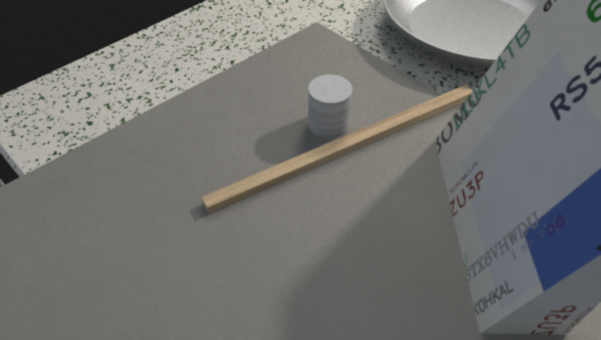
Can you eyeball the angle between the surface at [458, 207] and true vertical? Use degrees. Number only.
18

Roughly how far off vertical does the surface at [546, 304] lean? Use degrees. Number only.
0

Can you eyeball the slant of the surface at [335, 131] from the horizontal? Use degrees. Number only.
90

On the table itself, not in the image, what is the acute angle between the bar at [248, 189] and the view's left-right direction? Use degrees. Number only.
30

